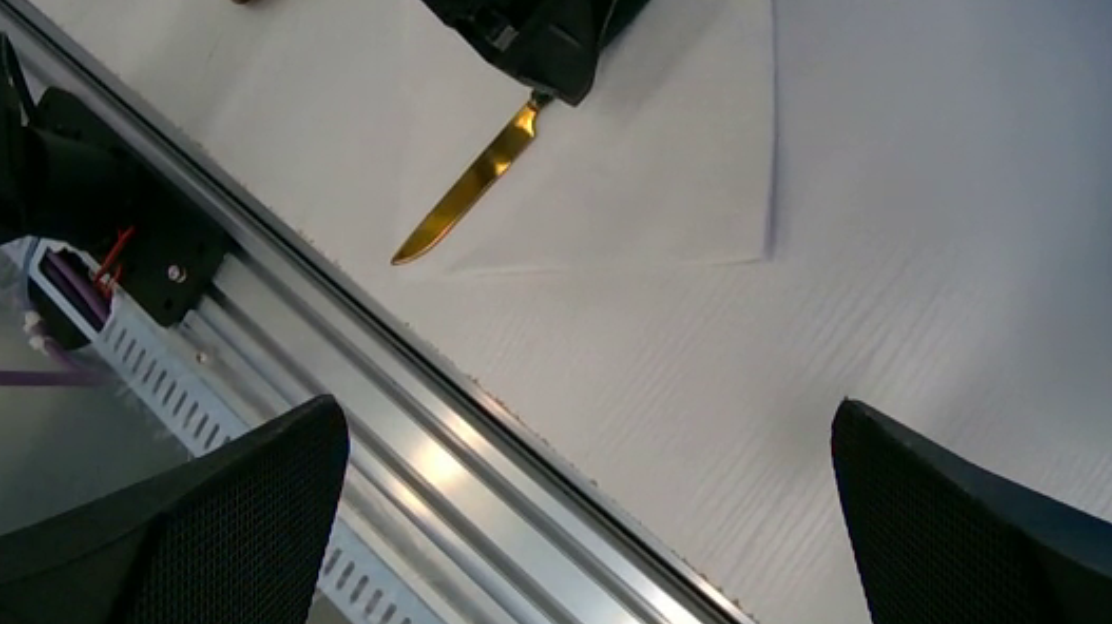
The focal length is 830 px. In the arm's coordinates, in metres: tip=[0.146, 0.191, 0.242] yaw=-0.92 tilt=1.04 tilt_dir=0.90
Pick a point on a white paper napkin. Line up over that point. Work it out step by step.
White paper napkin: pixel (653, 176)
Where the gripper would land: (794, 413)
Offset right in the image ≈ -0.062 m
Offset up in the image ≈ 0.111 m
Image right, in the arm's axes = (cos(yaw), sin(yaw)) = (cos(-0.92), sin(-0.92)) = (0.606, -0.796)
Image up, in the arm's axes = (-sin(yaw), cos(yaw)) = (0.796, 0.606)
Move = offset right · image right + offset up · image up = -0.062 · (0.606, -0.796) + 0.111 · (0.796, 0.606) = (0.051, 0.117) m
New position = tip + move = (0.146, 0.191) + (0.051, 0.117) = (0.197, 0.308) m
Length of the move = √(0.051² + 0.117²) = 0.128 m
Already lined up (within 0.02 m)? 0.128 ≥ 0.02, so no
